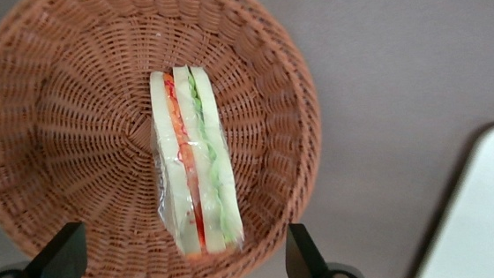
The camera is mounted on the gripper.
**In the gripper's own frame, what is the left/right and up/down move toward the basket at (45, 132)? Measure in mm.**
left by 146 mm; up by 13 mm

**How much space is there between your fingertips and the sandwich? Measure in mm.**
81 mm

